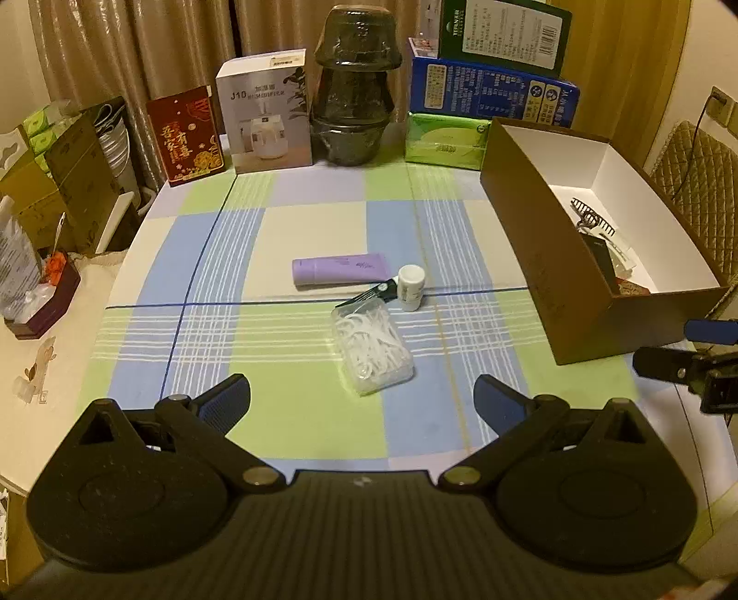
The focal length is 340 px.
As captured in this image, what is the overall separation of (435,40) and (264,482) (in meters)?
0.573

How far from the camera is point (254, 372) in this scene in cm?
31.8

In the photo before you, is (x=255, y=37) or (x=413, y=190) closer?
(x=413, y=190)

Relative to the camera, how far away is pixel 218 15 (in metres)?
0.917

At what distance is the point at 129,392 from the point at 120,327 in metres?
0.094

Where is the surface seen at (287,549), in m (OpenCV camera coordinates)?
(-0.012, 0.039, 0.042)

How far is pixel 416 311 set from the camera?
0.368 meters

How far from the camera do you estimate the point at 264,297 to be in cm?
37.7

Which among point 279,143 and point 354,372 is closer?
point 354,372

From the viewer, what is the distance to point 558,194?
512 mm

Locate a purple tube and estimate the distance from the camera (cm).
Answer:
(340,271), 37.4 cm

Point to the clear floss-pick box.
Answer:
(372, 349)

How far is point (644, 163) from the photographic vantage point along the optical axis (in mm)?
746

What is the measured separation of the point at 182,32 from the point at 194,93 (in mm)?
1071

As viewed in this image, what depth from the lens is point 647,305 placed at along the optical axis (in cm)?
23.8

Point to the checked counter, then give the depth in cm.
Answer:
[323,416], 29.2 cm

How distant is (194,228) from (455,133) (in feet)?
1.388

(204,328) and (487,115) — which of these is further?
(487,115)

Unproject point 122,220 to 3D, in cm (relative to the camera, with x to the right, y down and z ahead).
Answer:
(-91.2, -28.4, 106.1)

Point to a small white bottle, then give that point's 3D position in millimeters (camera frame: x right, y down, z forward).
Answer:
(411,287), at (48, -8, 339)

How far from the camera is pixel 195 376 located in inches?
12.25
